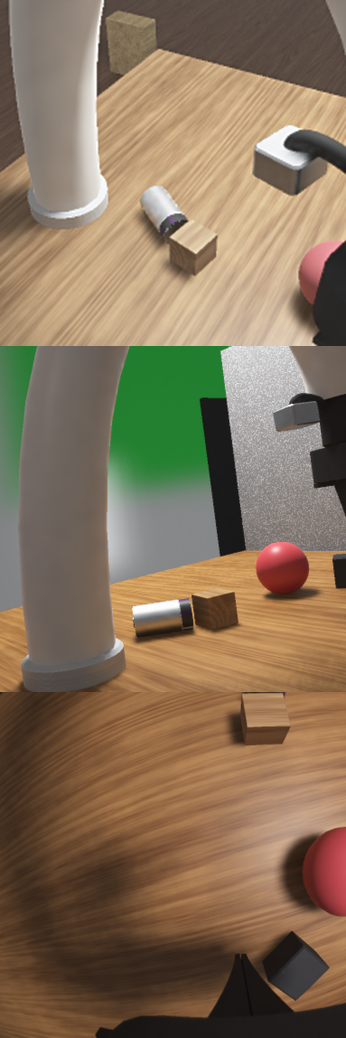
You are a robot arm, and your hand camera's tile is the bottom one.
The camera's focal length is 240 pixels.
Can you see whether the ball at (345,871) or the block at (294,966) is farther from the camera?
The block
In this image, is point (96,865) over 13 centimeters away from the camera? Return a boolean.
True
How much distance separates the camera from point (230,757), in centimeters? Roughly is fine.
19 centimeters
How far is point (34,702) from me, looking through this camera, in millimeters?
244 millimeters
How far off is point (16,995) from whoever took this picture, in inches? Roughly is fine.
11 inches
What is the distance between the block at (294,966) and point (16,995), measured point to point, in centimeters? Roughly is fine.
38 centimeters
